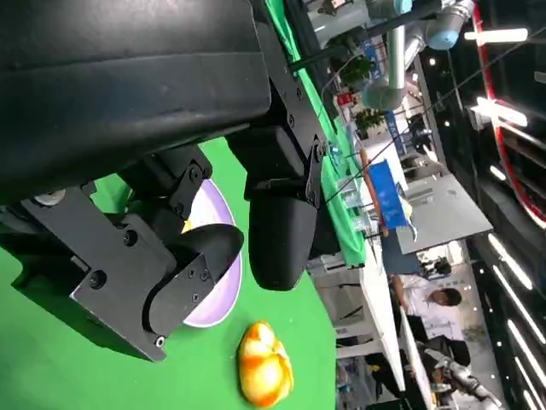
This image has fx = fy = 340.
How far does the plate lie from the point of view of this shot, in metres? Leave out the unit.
0.42

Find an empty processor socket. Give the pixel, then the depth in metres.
not in frame

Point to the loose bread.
[265, 372]

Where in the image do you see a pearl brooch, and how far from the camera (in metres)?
not in frame

